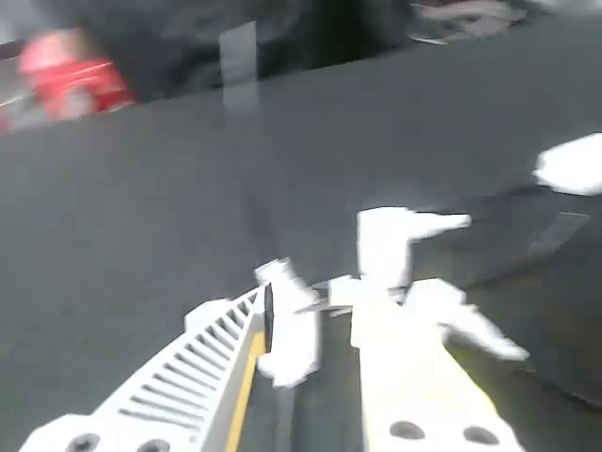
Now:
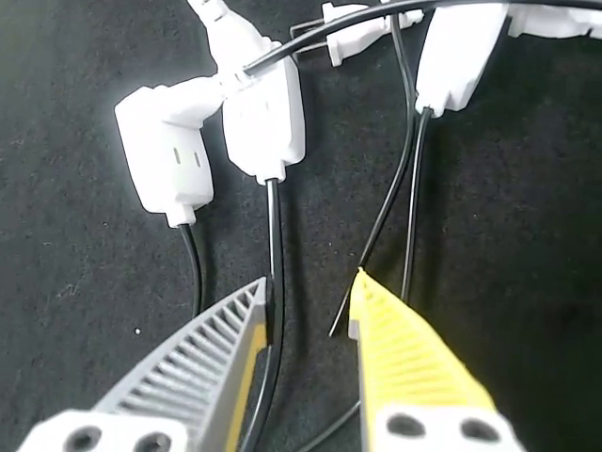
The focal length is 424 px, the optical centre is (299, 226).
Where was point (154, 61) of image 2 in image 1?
[210, 267]
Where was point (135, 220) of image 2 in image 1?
hidden
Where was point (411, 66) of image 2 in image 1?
hidden
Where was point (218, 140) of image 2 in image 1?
hidden
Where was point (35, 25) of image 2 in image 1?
[117, 207]
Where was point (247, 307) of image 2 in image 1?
on the gripper
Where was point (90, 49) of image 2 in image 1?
[161, 242]
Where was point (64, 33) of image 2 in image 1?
[142, 222]
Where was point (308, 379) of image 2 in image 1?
out of view
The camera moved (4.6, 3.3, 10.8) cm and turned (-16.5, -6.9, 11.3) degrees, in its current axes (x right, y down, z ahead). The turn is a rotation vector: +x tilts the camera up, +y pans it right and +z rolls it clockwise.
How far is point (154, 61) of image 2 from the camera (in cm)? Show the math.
In image 1: (210, 267)
Lens distortion: small
With the camera's turn undone = (210, 267) rotated by (16.5, 6.9, -11.3) degrees = (259, 156)
Parallax in x = 259 - 154 = 105 px
Pixels from centre = 259 - 299 = -40 px
Depth = (focal length × move right - pixels from centre × move ahead) / parallax = (424 × 4.6 - (-40) × 10.8) / 105 = (1950.4 - (-432)) / 105 = 2382.4 / 105 = 22.7 cm
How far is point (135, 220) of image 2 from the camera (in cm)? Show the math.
In image 1: hidden, so can't triangulate
Depth ≈ 20.8 cm
